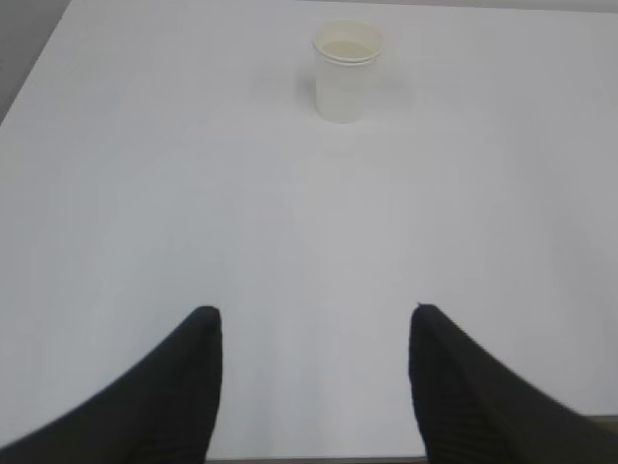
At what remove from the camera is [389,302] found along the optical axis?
39.8 centimetres

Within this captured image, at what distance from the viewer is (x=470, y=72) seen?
595 mm

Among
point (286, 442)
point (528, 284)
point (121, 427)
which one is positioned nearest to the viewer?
point (121, 427)

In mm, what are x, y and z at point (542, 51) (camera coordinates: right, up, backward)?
(303, 234, -626)

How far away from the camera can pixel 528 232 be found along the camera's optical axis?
0.448 metres

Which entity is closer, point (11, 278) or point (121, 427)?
point (121, 427)

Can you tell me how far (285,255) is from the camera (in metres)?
0.423

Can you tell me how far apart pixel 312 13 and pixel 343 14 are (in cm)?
4.4

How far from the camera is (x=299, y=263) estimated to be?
418 mm

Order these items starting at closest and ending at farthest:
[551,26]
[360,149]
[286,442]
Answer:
[286,442] < [360,149] < [551,26]

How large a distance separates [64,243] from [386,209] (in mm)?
289

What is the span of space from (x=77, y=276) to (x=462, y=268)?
0.323m

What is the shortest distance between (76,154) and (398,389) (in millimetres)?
377

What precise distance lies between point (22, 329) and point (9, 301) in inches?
1.17

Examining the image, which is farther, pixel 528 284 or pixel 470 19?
pixel 470 19

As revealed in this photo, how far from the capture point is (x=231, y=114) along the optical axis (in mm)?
533

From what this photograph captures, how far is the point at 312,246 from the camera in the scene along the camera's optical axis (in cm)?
43.0

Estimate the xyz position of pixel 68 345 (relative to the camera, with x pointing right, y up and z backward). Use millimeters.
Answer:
(-179, -84, -366)

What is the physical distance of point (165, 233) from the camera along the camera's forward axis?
43.2 centimetres

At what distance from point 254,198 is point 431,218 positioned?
169mm

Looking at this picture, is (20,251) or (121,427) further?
(20,251)

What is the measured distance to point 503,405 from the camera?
0.078m

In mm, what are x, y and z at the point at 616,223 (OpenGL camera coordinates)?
(288, 9, -458)
